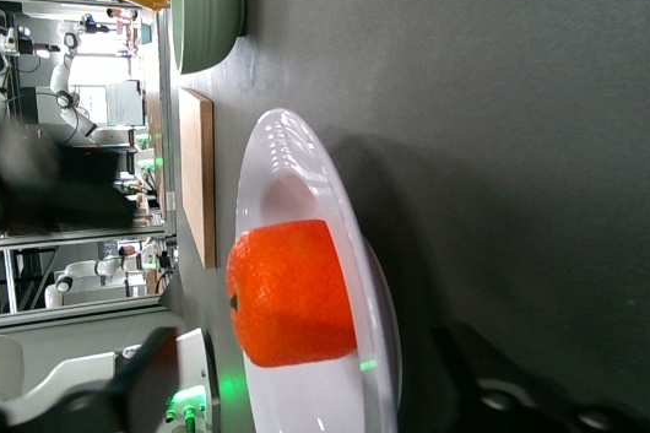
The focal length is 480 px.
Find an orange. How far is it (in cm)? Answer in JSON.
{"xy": [291, 292], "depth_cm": 17.2}
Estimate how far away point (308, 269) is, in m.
0.175
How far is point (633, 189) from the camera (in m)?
0.100
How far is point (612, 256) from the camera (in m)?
0.105
